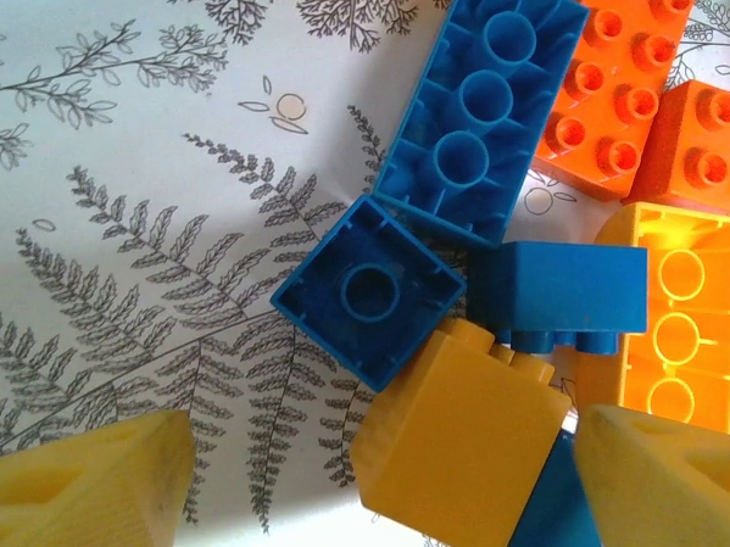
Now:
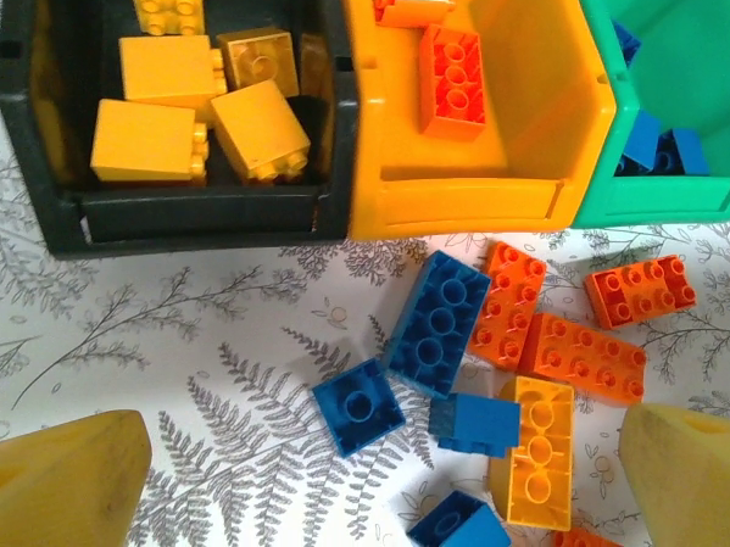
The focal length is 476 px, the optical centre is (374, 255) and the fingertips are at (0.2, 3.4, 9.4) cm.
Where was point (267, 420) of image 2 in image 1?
[170, 300]
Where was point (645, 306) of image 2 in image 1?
out of view
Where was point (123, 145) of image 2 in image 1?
out of view
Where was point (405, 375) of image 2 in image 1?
[414, 209]
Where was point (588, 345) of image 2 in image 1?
out of view
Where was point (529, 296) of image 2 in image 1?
[659, 53]
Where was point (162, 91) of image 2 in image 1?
out of view
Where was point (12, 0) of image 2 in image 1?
out of view
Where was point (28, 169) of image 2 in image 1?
out of view
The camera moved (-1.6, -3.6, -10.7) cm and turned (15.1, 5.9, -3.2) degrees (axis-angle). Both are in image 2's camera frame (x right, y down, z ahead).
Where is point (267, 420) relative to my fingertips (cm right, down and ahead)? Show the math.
Match in image 1: (170, 300)
Lens distortion: small
Corrected for the turn = (170, 300) rotated by (-15.1, -5.9, 3.2) degrees = (88, 425)
Parallax in x = 88 − 267 = -179 px
Pixels from centre = 88 − 374 = -286 px
Depth = (focal length × move right − pixels from centre × move ahead) / parallax = (476 × (-1.6) − (-286) × (-10.7)) / (-179) = (-761.6 − 3060.2) / (-179) = -3821.8 / (-179) = 21.4 cm
Right of the camera = (x − centre x) × depth / focal length = (267 − 374) × 21.4 / 476 = -4.8 cm
Down from the camera = (y − centre y) × depth / focal length = (420 − 255) × 21.4 / 476 = 7.4 cm
From the fingertips = (right, down, depth) − fingertips = (-4.8, 7.4, 21.4) − (0.2, 3.4, 9.4) = (-5.0, 4.0, 12.0) cm
Between the fingers? no
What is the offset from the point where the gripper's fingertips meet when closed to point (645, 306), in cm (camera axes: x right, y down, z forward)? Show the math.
Match in image 1: out of view, so can't triangulate
Depth ≈ 26.0 cm
Right of the camera = (x − centre x) × depth / focal length = (645 − 374) × 26.0 / 476 = 14.8 cm
Down from the camera = (y − centre y) × depth / focal length = (306 − 255) × 26.0 / 476 = 2.8 cm
From the fingertips = (right, down, depth) − fingertips = (14.8, 2.8, 26.0) − (0.2, 3.4, 9.4) = (14.6, -0.6, 16.6) cm
Between the fingers? no
